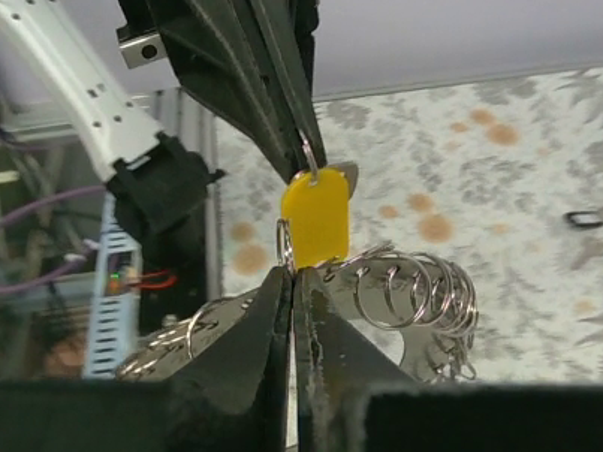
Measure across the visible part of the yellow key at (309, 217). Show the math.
Real span ~ 2.0 cm
Opposite edges: (283, 217), (347, 217)
Span in pixels = 347 - 283 = 64 px
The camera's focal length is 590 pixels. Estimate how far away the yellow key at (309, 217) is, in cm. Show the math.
Depth = focal length * real span / span in pixels = 590 * 2.0 / 64 = 18.4 cm
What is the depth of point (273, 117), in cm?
16.9
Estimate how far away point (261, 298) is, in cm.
11.9
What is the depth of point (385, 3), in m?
0.784
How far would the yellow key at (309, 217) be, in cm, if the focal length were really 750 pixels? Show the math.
Depth = focal length * real span / span in pixels = 750 * 2.0 / 64 = 23.4 cm
